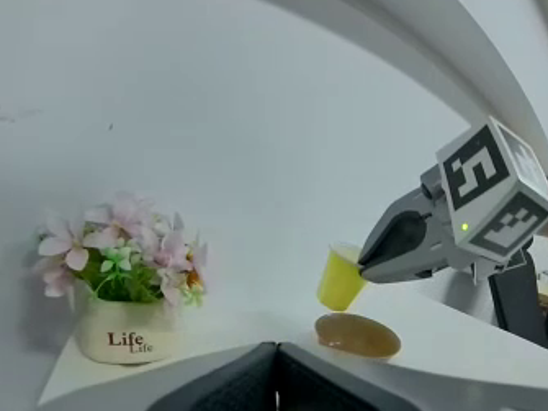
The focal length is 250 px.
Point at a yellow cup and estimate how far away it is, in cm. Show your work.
Pixel: (341, 279)
Edges: (323, 273), (366, 285)
Span in pixels = √((366 − 323)² + (285 − 273)²) = 45 px
Actual span ≈ 5.4 cm
Distance = focal length × actual span / span in pixels = 250 × 5.4 / 45 = 30.0 cm
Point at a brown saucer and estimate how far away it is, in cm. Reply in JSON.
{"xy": [357, 336], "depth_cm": 31.5}
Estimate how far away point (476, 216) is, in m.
0.138
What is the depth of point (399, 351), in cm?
35.8
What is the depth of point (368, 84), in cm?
47.4
